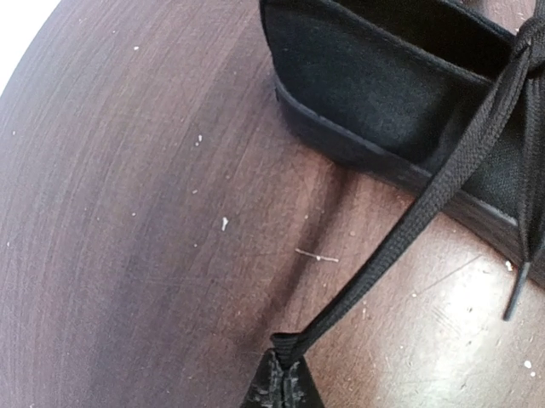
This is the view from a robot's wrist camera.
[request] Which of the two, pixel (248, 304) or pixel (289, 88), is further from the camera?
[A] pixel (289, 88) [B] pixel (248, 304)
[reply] [B]
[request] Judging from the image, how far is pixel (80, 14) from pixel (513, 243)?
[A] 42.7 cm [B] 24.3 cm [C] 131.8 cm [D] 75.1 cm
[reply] [A]
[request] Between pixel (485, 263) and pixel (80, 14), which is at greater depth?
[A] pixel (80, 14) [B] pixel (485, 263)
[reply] [A]
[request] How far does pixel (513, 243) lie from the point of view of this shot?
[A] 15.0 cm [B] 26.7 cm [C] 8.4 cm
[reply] [C]
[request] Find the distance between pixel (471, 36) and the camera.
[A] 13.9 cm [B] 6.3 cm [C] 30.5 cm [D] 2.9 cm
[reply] [B]
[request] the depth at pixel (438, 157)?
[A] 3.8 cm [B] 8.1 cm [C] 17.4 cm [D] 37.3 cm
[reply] [B]
